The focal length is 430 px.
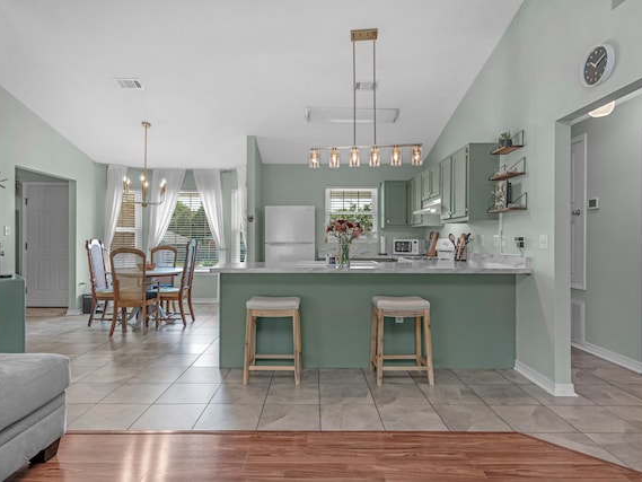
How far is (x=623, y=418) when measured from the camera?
8.95ft

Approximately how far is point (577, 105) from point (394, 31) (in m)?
1.77

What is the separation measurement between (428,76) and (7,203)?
204 inches

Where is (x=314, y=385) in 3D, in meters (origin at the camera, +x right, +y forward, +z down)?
(-0.05, 3.28, 1.11)

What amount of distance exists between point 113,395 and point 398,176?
5.32 meters

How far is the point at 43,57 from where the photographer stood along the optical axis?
4218 millimetres

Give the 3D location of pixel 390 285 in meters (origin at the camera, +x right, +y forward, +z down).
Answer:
(0.61, 3.72, 0.38)

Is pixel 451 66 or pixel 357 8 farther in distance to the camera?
pixel 451 66

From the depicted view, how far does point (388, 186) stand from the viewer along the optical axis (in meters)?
6.58

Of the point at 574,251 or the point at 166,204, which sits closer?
the point at 574,251

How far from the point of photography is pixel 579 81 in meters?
2.87

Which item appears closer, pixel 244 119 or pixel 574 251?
pixel 574 251

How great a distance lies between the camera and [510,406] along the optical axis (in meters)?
2.89

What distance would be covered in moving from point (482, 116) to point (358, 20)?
1.69 meters

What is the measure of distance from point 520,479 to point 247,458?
4.35 feet

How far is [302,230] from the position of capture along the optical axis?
6.27 m

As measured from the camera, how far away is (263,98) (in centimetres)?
501

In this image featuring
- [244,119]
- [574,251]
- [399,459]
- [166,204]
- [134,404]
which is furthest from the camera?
[166,204]

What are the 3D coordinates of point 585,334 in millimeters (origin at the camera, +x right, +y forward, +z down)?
(2684, 4395, 953)

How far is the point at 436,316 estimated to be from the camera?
373 centimetres

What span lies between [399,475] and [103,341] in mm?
3853

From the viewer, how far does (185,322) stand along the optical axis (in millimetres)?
5512

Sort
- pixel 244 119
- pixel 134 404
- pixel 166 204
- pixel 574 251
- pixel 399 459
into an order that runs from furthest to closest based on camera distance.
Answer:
pixel 166 204
pixel 244 119
pixel 574 251
pixel 134 404
pixel 399 459
